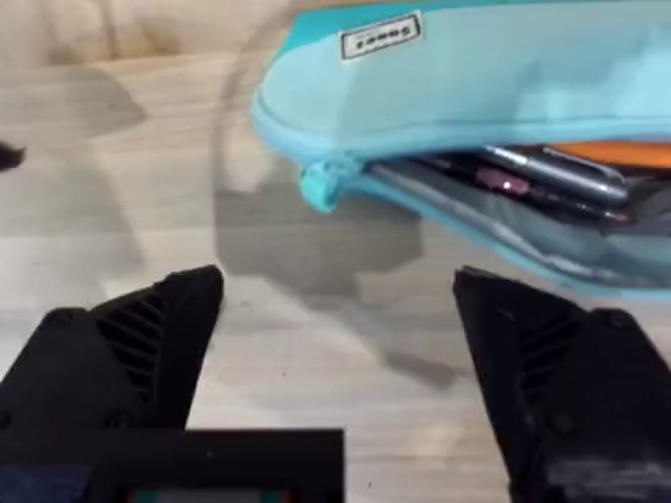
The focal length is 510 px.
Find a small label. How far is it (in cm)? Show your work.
Location: (387, 34)
Edges: (342, 47), (421, 25)
Apparent span = √((421 - 342)² + (47 - 25)²) = 82 px
Real span ≈ 3.3 cm
Depth = focal length · real span / apparent span = 510 · 3.3 / 82 = 20.5 cm
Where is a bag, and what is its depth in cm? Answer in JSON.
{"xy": [403, 78], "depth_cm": 19.1}
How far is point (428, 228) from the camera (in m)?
0.28
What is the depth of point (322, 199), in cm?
19.0
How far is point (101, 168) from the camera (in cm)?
28.2
